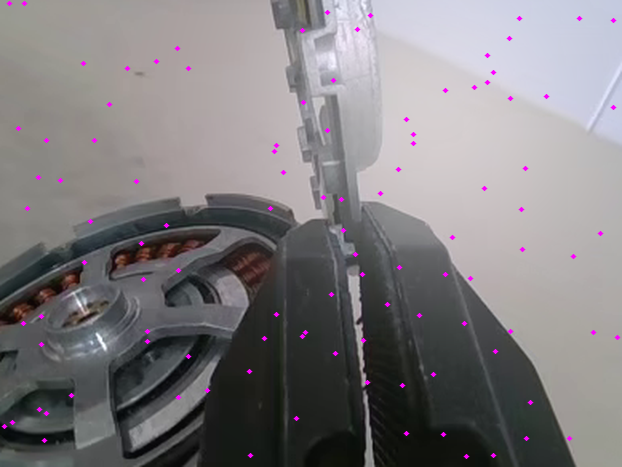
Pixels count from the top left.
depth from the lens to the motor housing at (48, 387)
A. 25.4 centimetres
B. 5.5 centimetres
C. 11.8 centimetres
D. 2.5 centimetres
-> C.
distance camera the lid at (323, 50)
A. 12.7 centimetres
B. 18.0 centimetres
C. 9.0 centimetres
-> C.
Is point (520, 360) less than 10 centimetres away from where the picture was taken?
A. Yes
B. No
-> A.
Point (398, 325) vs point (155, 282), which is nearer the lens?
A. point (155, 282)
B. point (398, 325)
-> B.
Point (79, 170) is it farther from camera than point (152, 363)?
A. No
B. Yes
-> B.
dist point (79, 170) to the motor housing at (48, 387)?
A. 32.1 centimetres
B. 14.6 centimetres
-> B.
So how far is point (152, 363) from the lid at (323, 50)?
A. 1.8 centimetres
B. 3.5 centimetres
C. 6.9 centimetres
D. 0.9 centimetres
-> C.
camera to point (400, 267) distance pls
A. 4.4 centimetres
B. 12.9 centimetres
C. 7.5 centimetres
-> C.
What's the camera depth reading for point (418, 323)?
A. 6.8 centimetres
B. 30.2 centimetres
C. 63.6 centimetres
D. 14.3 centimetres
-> A.
